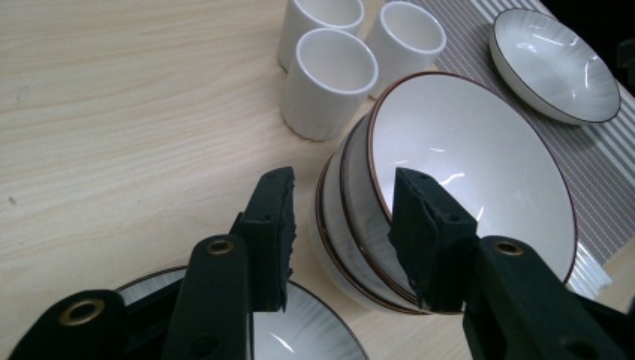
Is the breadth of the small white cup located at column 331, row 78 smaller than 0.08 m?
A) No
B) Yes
B
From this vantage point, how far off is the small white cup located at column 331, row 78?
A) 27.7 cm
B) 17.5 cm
A
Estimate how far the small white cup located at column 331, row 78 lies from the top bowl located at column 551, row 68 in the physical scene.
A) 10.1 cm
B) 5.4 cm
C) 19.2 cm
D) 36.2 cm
D
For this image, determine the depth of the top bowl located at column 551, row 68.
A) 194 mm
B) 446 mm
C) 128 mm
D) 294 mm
B
